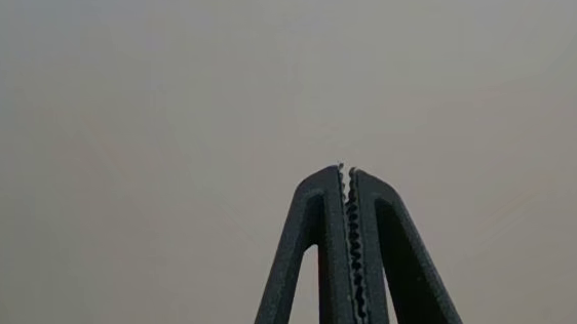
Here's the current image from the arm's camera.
Find the distance between the point at (x=165, y=190) and the camera. Roughly is fine. Spell it out. Fifty-eight centimetres.
Give me the depth of the point at (x=2, y=56). Roughly is fine. Spell it out. Fifty-two centimetres.
Give me the depth of the point at (x=122, y=4). Roughly is fine. Spell it out. Fifty centimetres.
Which is nearer to us in this shot, the point at (x=461, y=155) or the point at (x=249, y=290)? The point at (x=461, y=155).
Guess how far the point at (x=291, y=145) is from the lens. Roughly is fine. Spell it out. Fifty-five centimetres.
From the viewpoint of this shot, is the point at (x=9, y=10) under 40 centimetres away? (Y/N) N.
Distance of the point at (x=122, y=4) relative to the point at (x=461, y=155)? Roughly is fine. Spell it out. Twenty-nine centimetres.
